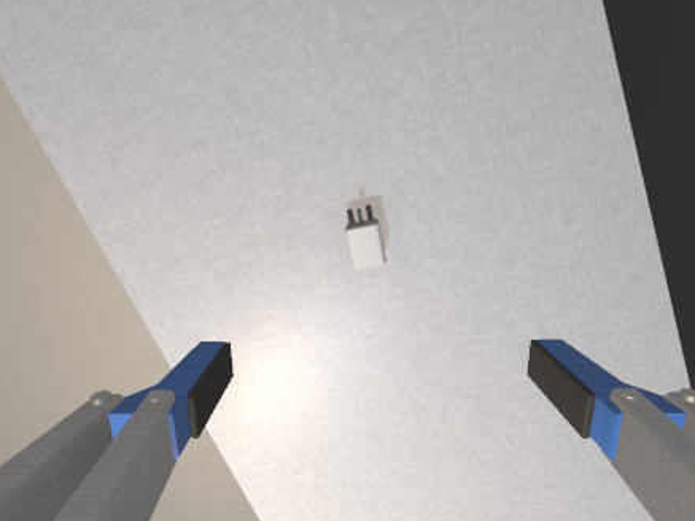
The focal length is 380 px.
> Who is nearer to the camera, the surface at (x=657, y=380) or the plug at pixel (x=364, y=240)?
the plug at pixel (x=364, y=240)
> If I'm looking through this camera, how far away is the surface at (x=212, y=494)?
68.6 inches
> Looking at this photo, what's the depth of the surface at (x=598, y=48)?
15.9 inches
> The surface at (x=212, y=494) and the plug at pixel (x=364, y=240): distance?
72.7 inches
